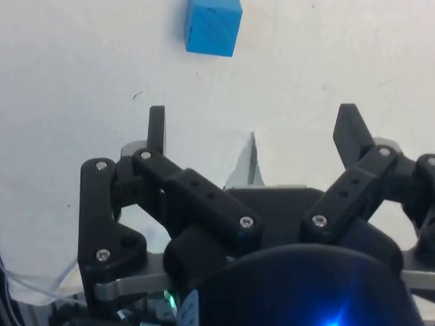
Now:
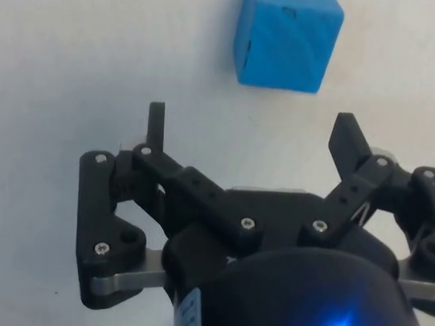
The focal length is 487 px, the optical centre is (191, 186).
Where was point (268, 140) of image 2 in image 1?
[209, 91]
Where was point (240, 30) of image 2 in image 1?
[187, 20]
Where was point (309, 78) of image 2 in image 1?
[226, 48]
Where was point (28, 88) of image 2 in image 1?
[55, 57]
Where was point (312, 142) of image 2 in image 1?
[237, 92]
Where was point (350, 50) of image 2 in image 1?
[255, 32]
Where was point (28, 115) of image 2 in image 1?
[54, 76]
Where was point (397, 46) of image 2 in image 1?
[283, 29]
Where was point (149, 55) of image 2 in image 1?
[132, 35]
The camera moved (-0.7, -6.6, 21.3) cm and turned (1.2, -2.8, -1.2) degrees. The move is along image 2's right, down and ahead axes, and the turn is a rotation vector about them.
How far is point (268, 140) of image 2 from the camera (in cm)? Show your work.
Match in image 1: (209, 91)
Lens distortion: small
With the camera's turn undone = (209, 91) rotated by (-1.2, 2.8, 1.2) degrees = (235, 102)
Shift in y = 102 - 140 = -38 px
Pixels from centre = 102 - 186 = -84 px
Depth = (focal length * move down - pixels from centre * move ahead) / shift = (487 * (-6.6) - (-84) * 21.3) / (-38) = (-3214.2 - (-1789.2)) / (-38) = -1425 / (-38) = 37.5 cm
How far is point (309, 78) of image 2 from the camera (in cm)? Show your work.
Match in image 1: (226, 48)
Lens distortion: small
With the camera's turn undone = (226, 48) rotated by (-1.2, 2.8, 1.2) degrees = (253, 59)
Shift in x = 253 - 309 = -56 px
Pixels from centre = 253 - 191 = 62 px
Depth = (focal length * move right - pixels from centre * move ahead) / shift = (487 * (-0.7) - 62 * 21.3) / (-56) = (-340.9 - 1320.6) / (-56) = -1661.5 / (-56) = 29.7 cm
